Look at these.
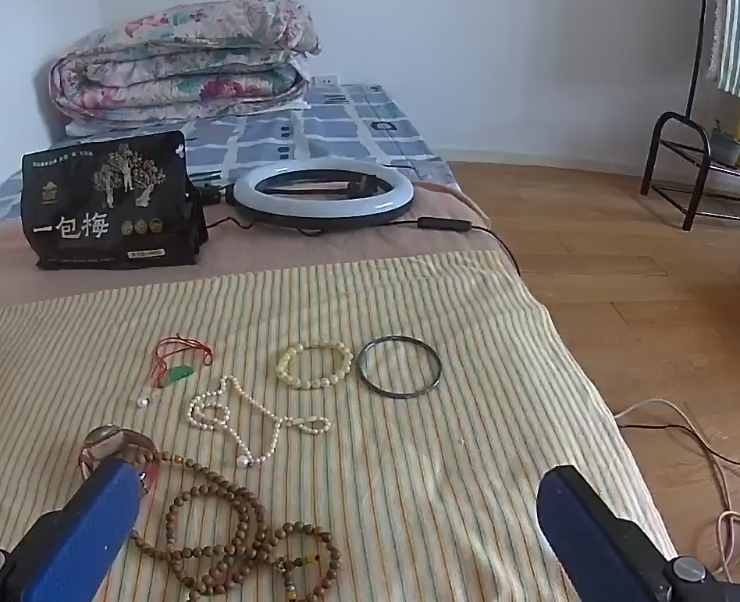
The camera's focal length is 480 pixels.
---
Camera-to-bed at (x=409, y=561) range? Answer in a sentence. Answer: In camera coordinates, the bed at (x=409, y=561) has a depth of 10.1 inches.
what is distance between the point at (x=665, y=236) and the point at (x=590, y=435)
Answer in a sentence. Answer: distance from the point at (x=665, y=236) to the point at (x=590, y=435) is roughly 56.2 inches
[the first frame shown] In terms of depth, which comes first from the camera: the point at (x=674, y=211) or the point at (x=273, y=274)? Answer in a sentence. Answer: Of the point at (x=674, y=211) and the point at (x=273, y=274), the shallower in depth is the point at (x=273, y=274).
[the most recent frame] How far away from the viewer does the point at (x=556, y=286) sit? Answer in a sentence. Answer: The point at (x=556, y=286) is at a depth of 45.4 inches.
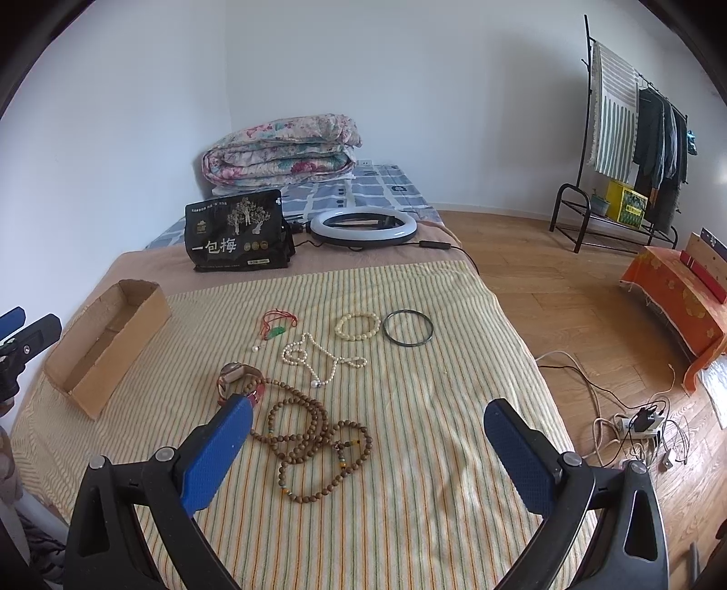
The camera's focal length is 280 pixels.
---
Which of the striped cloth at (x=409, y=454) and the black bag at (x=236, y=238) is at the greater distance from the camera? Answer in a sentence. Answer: As for the striped cloth at (x=409, y=454) and the black bag at (x=236, y=238), the farther away is the black bag.
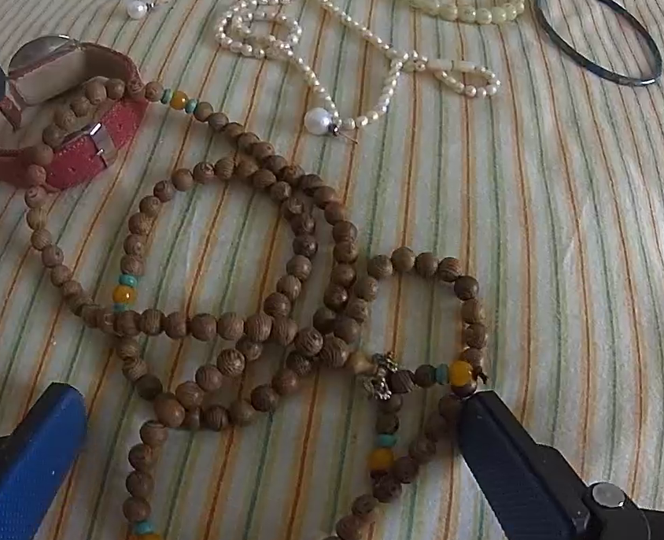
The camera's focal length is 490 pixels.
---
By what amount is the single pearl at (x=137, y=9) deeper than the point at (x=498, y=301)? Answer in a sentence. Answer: Taking the point at (x=498, y=301) as the reference, the single pearl at (x=137, y=9) is farther away by 1.8 inches.
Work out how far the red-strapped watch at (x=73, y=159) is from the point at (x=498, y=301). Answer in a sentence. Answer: Measured in 3D, the distance from the red-strapped watch at (x=73, y=159) to the point at (x=498, y=301) is 5.2 inches.
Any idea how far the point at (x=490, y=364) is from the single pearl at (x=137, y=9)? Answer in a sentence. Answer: The estimated distance from the single pearl at (x=137, y=9) to the point at (x=490, y=364) is 7.5 inches.
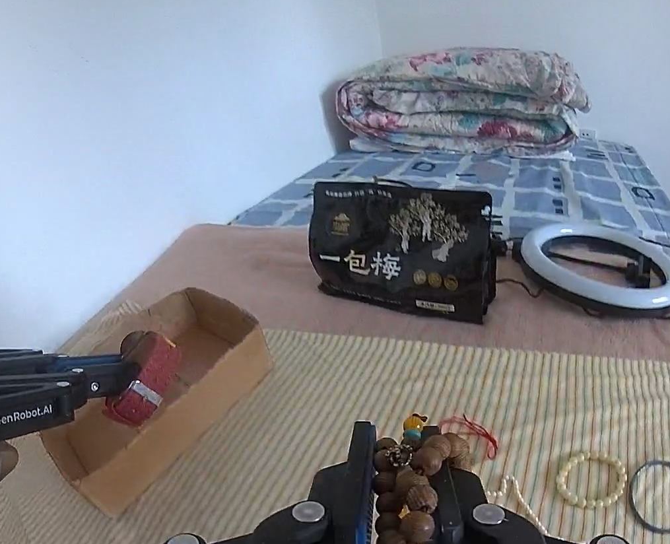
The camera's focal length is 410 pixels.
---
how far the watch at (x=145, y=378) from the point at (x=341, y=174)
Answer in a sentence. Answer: Going straight from the watch at (x=145, y=378) to the point at (x=341, y=174) covers 38.6 inches.
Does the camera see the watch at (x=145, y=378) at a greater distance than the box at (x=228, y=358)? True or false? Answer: False.
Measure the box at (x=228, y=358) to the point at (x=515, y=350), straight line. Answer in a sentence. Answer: The Euclidean distance from the box at (x=228, y=358) to the point at (x=515, y=350) measures 11.7 inches.
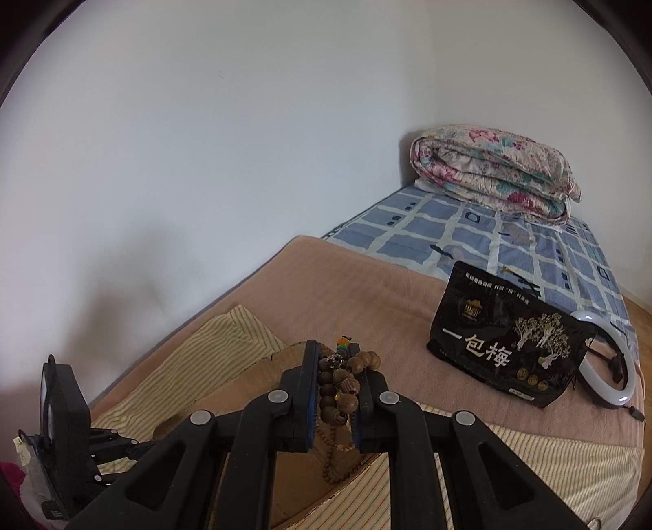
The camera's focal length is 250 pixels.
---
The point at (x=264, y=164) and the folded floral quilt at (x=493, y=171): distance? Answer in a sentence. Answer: Taking depth into account, the point at (x=264, y=164) and the folded floral quilt at (x=493, y=171) are 33.1 inches apart.
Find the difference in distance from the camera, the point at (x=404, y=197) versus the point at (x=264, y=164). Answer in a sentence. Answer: The point at (x=404, y=197) sits deeper in the scene than the point at (x=264, y=164), by 17.8 inches.
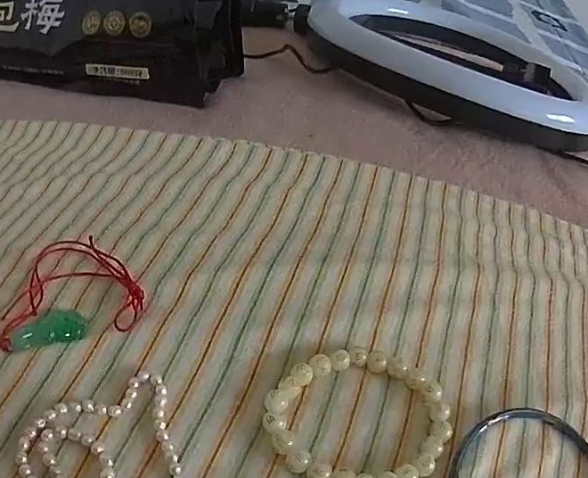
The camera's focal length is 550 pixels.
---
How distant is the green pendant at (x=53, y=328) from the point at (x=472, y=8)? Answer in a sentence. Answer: The distance separating the point at (x=472, y=8) and the green pendant at (x=53, y=328) is roughly 28.7 inches.
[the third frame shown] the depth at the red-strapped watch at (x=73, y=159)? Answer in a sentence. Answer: The photo places the red-strapped watch at (x=73, y=159) at a depth of 5.1 inches.
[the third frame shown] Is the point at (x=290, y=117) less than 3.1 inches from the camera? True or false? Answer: False.
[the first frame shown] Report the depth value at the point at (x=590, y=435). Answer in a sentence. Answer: The range from the camera to the point at (x=590, y=435) is 13.5 inches.
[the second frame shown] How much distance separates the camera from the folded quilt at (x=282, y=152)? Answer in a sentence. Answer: Seen from the camera, the folded quilt at (x=282, y=152) lies at a depth of 41.9 inches.
